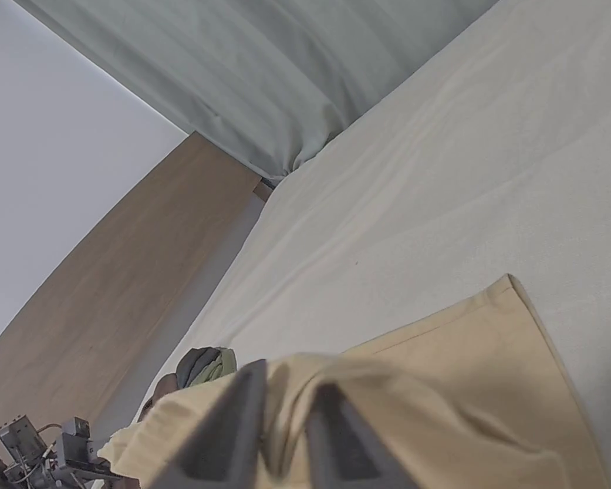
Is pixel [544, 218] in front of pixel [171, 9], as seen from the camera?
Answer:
Yes
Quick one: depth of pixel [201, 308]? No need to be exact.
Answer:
106 centimeters
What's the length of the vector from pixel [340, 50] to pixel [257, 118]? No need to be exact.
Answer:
46 centimeters
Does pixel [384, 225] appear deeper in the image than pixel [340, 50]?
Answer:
No
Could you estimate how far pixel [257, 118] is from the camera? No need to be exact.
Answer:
118 centimeters
